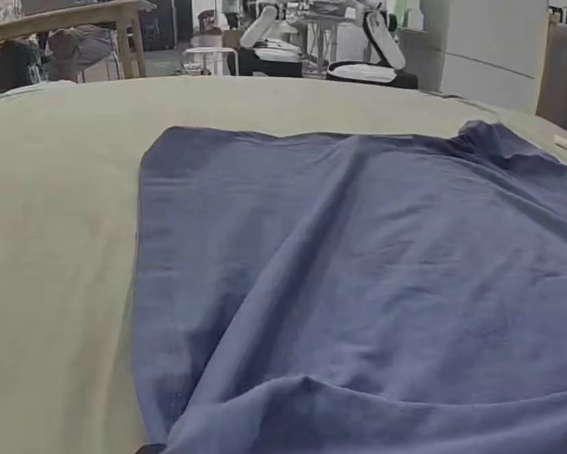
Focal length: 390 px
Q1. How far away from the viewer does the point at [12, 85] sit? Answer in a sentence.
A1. The distance from the camera to the point at [12, 85] is 2.012 m.

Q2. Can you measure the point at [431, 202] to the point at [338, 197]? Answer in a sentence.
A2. In the real scene, the point at [431, 202] and the point at [338, 197] are separated by 0.107 m, point to point.

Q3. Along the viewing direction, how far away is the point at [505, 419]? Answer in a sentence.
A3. The picture puts the point at [505, 419] at a depth of 0.142 m.

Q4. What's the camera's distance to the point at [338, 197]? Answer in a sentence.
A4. From where the picture was taken, the point at [338, 197] is about 0.341 m away.

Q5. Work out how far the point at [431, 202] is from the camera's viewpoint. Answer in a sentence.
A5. The picture puts the point at [431, 202] at a depth of 0.378 m.

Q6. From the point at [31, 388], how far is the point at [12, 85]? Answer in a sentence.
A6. The vector from the point at [31, 388] to the point at [12, 85] has a length of 2.656 m.

